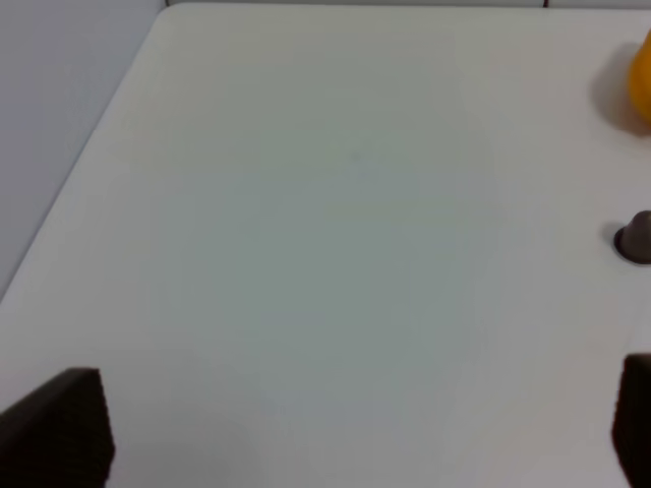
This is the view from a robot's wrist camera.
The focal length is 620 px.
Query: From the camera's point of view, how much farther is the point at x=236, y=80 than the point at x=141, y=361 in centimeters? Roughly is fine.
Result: 19
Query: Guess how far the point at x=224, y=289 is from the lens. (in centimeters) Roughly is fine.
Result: 42
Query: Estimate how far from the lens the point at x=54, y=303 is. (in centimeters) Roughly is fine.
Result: 42
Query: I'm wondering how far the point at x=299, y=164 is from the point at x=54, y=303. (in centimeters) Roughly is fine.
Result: 21
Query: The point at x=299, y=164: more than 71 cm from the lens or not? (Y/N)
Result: N
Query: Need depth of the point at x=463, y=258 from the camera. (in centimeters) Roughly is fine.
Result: 42
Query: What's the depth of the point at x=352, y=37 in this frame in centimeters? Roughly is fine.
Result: 61
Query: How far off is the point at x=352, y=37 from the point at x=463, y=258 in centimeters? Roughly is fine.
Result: 29
